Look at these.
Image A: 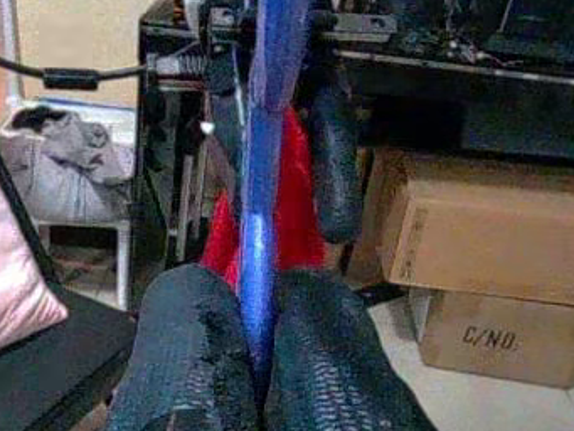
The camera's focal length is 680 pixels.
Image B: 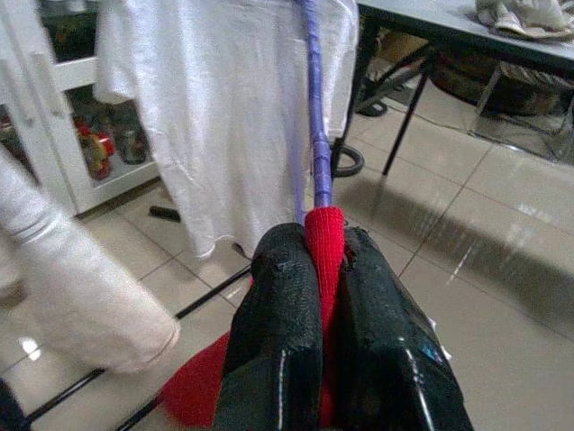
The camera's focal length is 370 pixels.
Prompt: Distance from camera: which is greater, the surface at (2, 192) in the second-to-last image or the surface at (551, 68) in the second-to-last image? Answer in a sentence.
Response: Comparing the surface at (551, 68) in the second-to-last image and the surface at (2, 192) in the second-to-last image, the more distant object is the surface at (551, 68) in the second-to-last image.

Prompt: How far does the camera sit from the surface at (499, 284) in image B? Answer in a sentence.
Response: Along the camera's viewing axis, the surface at (499, 284) in image B is 112.9 cm out.

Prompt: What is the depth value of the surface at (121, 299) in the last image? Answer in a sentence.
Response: Along the camera's viewing axis, the surface at (121, 299) in the last image is 38.2 cm out.

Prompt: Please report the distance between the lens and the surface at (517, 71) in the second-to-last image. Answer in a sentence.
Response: The surface at (517, 71) in the second-to-last image has a depth from the camera of 120.1 cm.

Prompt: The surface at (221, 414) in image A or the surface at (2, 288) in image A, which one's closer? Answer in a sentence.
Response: Between the surface at (2, 288) in image A and the surface at (221, 414) in image A, the lens is nearest to the surface at (221, 414) in image A.

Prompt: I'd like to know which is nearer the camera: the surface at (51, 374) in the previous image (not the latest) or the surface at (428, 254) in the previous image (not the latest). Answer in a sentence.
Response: Weighing the surface at (51, 374) in the previous image (not the latest) against the surface at (428, 254) in the previous image (not the latest) for camera distance, the nearer is the surface at (51, 374) in the previous image (not the latest).

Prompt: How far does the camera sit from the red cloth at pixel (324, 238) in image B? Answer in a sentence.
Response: From where the picture was taken, the red cloth at pixel (324, 238) in image B is about 7.2 cm away.

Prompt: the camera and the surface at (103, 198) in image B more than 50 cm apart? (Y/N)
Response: Y

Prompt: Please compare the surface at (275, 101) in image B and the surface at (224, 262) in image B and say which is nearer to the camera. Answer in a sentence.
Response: When the surface at (275, 101) in image B and the surface at (224, 262) in image B are compared by distance to the camera, the closer is the surface at (275, 101) in image B.

